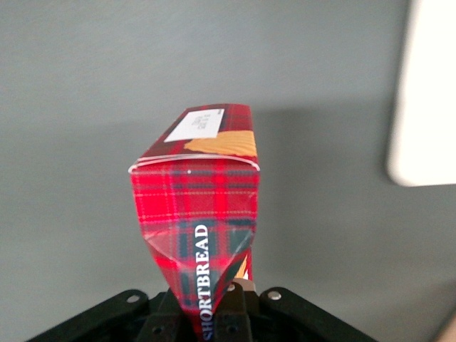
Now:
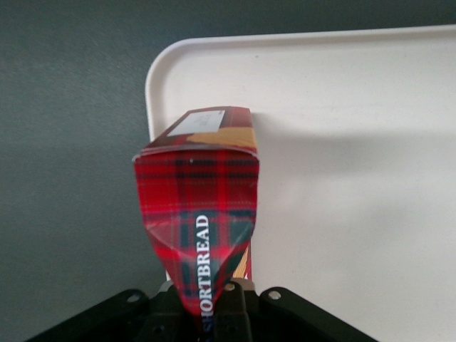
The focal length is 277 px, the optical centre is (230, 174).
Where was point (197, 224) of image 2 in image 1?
moved
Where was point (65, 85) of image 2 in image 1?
out of view
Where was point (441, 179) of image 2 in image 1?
out of view
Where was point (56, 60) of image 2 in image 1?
out of view
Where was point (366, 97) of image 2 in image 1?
out of view
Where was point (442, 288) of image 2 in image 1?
out of view
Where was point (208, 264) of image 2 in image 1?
moved
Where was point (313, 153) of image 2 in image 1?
out of view
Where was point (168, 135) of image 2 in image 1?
moved
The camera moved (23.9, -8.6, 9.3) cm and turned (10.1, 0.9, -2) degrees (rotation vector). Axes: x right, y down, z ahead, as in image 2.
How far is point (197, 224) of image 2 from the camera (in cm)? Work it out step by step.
In image 1: it moved, so can't triangulate
Depth ≈ 10.5 cm
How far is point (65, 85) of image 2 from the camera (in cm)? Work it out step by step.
In image 1: out of view, so can't triangulate
Depth ≈ 19.7 cm
